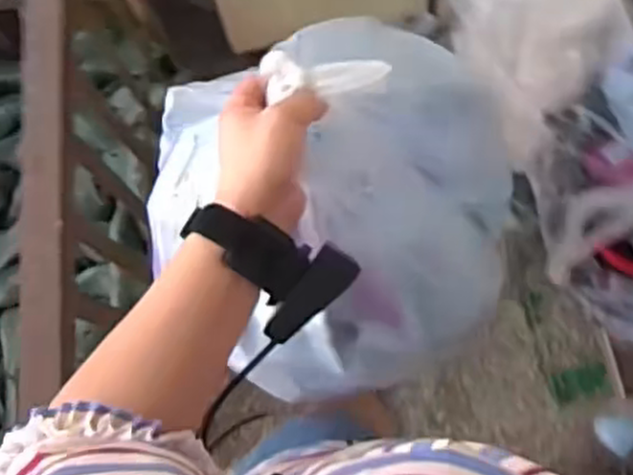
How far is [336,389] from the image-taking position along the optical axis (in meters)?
0.669

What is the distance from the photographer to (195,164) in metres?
0.574

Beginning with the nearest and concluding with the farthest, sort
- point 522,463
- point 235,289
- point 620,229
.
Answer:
point 522,463, point 235,289, point 620,229

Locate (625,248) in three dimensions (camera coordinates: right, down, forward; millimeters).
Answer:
(365, 13, 875)

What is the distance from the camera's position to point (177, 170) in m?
0.580

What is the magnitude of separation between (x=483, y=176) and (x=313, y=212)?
21.4 centimetres

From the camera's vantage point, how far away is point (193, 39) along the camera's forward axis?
1.513m

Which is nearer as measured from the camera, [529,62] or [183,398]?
[183,398]

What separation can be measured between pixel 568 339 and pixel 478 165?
849mm

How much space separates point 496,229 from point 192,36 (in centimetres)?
99.0

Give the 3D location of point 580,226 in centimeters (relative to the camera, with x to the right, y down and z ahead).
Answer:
(32.2, -1.3, 90.3)

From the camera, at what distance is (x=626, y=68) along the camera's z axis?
2.850ft

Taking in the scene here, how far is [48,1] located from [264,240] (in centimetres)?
43.3

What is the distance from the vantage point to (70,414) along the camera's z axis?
1.291 ft

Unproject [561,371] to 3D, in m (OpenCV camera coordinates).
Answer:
(0.466, 0.254, 1.408)

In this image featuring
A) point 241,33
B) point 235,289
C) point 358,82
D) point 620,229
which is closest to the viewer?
point 235,289

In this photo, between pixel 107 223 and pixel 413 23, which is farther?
pixel 413 23

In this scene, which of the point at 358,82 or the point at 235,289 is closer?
the point at 235,289

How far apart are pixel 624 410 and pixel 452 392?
1.032 feet

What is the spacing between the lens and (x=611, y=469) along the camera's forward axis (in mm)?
1302

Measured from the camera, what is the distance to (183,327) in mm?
423

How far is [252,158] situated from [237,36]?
3.490ft

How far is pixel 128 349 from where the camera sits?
16.44 inches
